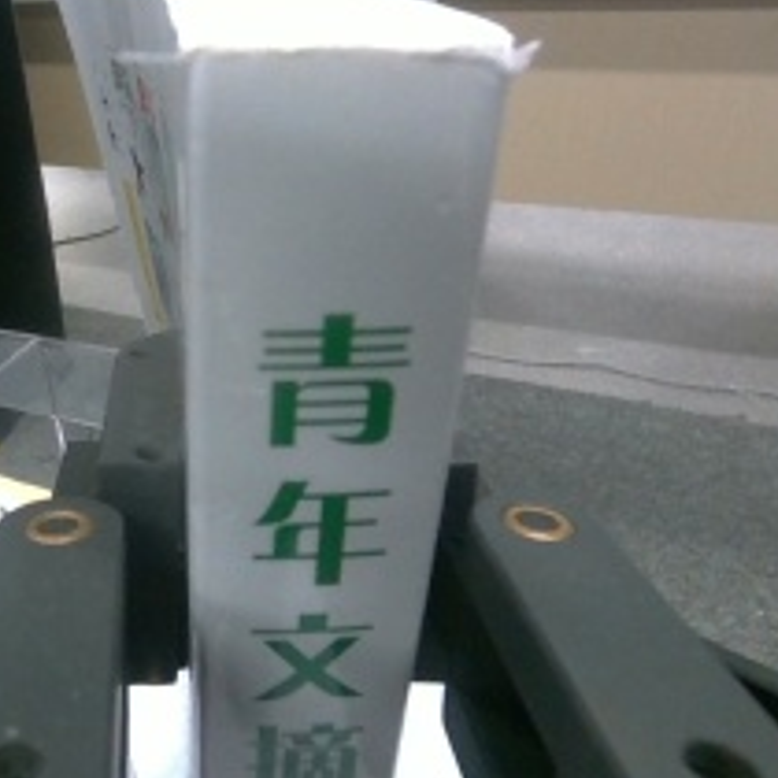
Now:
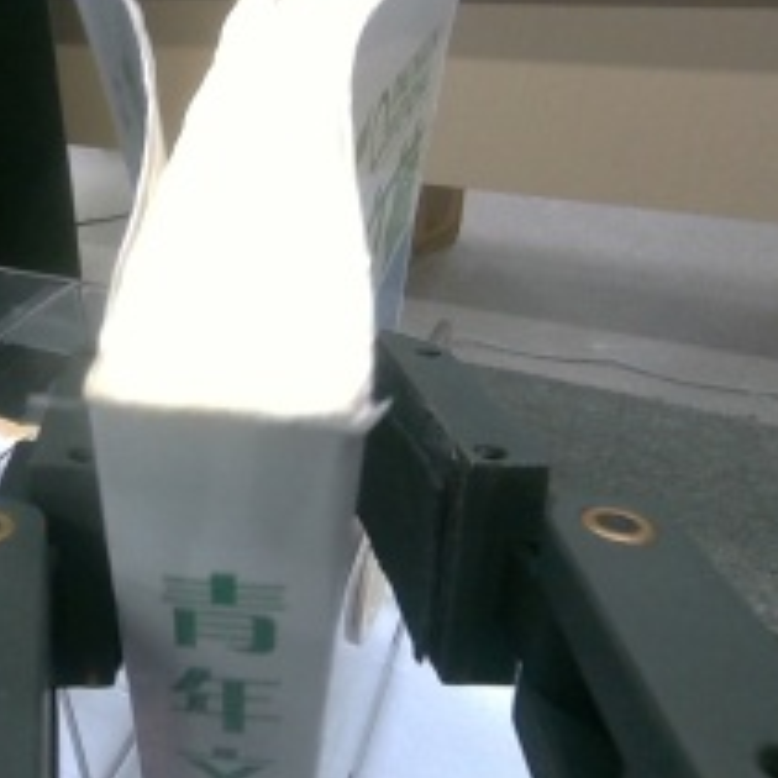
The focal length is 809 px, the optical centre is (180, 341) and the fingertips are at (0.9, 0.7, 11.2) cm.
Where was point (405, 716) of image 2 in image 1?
out of view
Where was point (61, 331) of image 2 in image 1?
[30, 388]
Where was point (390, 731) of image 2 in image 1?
out of view
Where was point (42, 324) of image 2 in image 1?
[12, 380]
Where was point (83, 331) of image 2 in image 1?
[54, 387]
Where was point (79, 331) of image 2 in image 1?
[50, 389]
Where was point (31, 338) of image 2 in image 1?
[0, 397]
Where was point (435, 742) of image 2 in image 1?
out of view
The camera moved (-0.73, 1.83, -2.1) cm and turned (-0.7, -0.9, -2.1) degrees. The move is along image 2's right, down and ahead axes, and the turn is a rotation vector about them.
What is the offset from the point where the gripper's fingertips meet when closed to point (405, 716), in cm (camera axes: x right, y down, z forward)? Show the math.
In image 1: out of view, so can't triangulate
Depth by eye ≈ 29.7 cm
Right of the camera = (x - centre x) × depth / focal length = (405 - 180) × 29.7 / 809 = 8.3 cm
Down from the camera = (y - centre y) × depth / focal length = (716 - 341) × 29.7 / 809 = 13.8 cm
From the fingertips = (right, down, depth) - fingertips = (8.3, 13.8, 29.7) - (0.9, 0.7, 11.2) = (7.4, 13.1, 18.5) cm
Between the fingers? no
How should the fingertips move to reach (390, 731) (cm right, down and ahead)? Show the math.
In image 1: out of view, so can't triangulate
Depth by eye ≈ 29.2 cm
Right of the camera ≈ 7.7 cm
Down from the camera ≈ 14.2 cm
From the fingertips = (right, down, depth) - fingertips = (7.7, 14.2, 29.2) - (0.9, 0.7, 11.2) = (6.8, 13.5, 18.0) cm
Between the fingers? no
